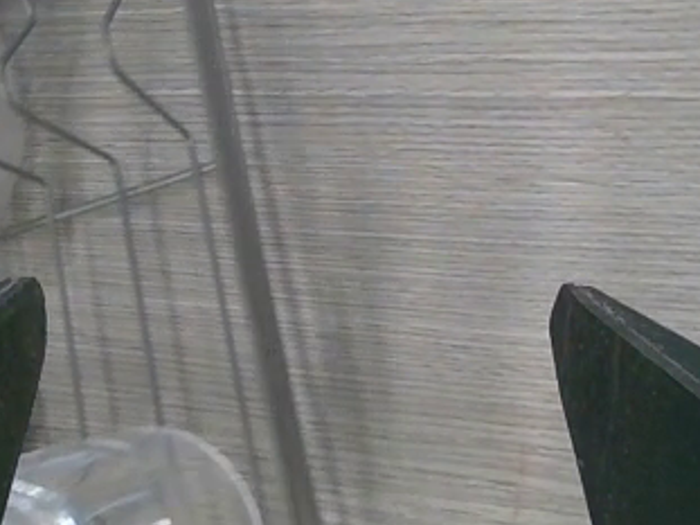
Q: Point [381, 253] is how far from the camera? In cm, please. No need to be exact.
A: About 31 centimetres.
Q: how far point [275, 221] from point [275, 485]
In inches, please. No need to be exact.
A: About 4 inches.
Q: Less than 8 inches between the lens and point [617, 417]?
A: Yep.
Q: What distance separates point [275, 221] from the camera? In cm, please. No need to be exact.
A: About 32 centimetres.
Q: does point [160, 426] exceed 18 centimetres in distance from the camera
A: Yep.
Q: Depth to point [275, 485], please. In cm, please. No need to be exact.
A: About 31 centimetres.
